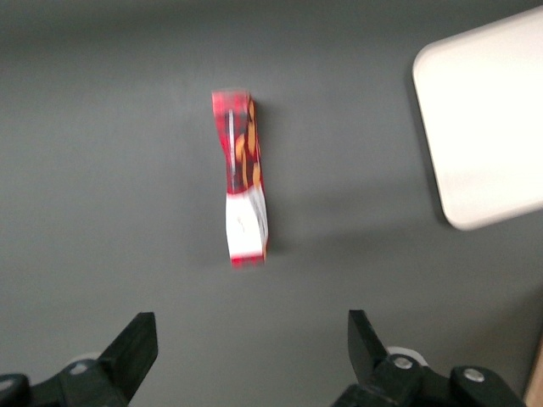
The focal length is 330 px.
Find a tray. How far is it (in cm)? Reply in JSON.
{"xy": [484, 126], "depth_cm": 47.1}
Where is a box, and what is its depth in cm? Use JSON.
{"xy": [243, 189], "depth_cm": 39.8}
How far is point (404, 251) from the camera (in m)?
0.511
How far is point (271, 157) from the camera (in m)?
0.484
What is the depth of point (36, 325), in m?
0.536
